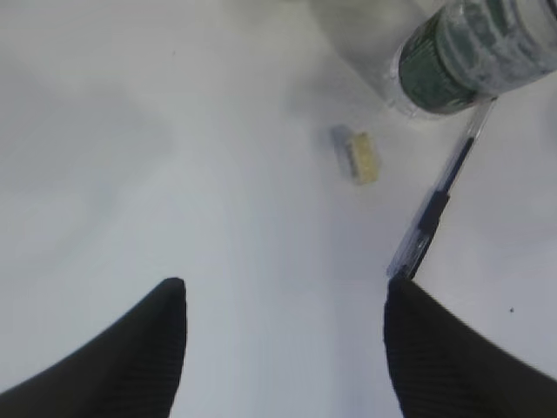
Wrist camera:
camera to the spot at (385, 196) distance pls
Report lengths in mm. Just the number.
302
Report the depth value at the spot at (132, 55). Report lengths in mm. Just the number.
289
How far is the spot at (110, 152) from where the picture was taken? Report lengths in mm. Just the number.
289
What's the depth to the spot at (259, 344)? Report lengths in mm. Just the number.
296
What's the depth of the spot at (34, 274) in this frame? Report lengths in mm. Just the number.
286
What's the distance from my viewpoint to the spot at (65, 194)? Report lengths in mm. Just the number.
287
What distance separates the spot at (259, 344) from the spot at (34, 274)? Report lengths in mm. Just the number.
157
